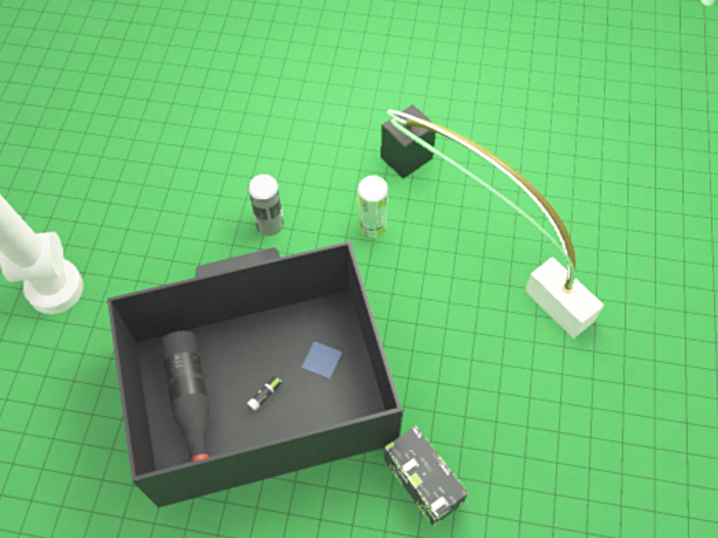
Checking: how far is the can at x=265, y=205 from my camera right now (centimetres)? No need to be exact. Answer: 146
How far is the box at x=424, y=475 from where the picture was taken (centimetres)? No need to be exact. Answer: 127
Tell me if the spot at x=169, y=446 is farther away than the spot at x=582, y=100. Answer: no
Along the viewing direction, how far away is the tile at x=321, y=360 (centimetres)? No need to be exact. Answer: 144
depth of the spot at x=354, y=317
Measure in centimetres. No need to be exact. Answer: 148
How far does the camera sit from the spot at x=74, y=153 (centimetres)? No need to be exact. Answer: 166
